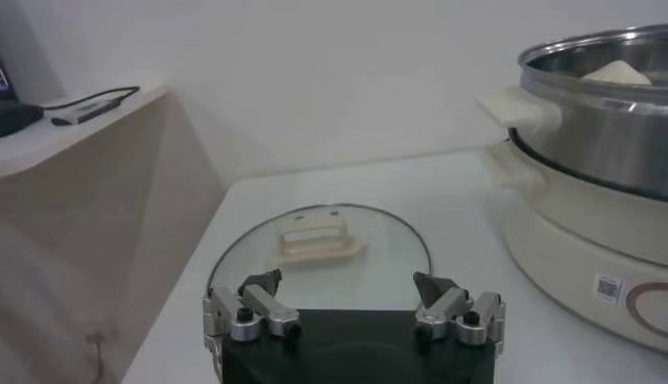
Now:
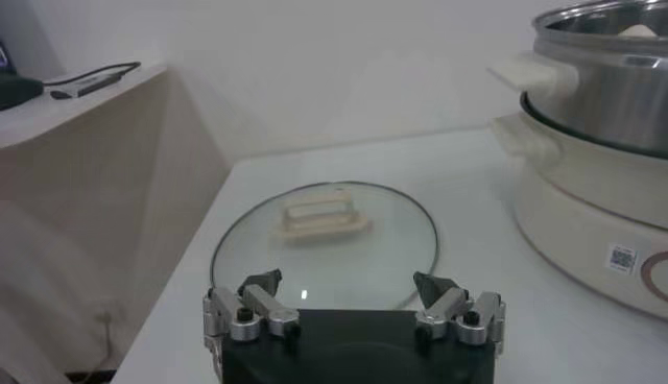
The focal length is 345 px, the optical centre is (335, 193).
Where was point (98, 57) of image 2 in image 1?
[98, 80]
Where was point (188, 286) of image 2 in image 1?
[183, 311]
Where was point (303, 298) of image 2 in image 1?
hidden
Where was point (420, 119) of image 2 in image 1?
[414, 141]
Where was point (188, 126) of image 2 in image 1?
[185, 147]
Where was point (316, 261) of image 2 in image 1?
[311, 286]
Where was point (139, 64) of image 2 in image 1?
[138, 88]
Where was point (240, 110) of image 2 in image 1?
[237, 131]
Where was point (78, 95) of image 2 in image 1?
[78, 122]
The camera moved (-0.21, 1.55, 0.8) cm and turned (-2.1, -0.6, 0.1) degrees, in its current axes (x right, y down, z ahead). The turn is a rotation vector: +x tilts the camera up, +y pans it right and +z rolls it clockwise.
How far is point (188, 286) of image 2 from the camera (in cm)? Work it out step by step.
Match in image 1: (183, 311)
Lens distortion: small
Corrected for the turn = (183, 311) rotated by (2.1, 0.6, -0.1) degrees = (189, 297)
Parallax in y = 297 - 286 = 11 px
Pixels from centre = 297 - 193 = 104 px
Depth = (focal length · move down - pixels from centre · move ahead) / parallax = (345 · 1.55 - 104 · 0.8) / 11 = (534.75 - 83.2) / 11 = 451.55 / 11 = 41.1 cm
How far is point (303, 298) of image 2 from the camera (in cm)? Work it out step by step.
Match in image 1: hidden, so can't triangulate
Depth by eye ≈ 36.2 cm
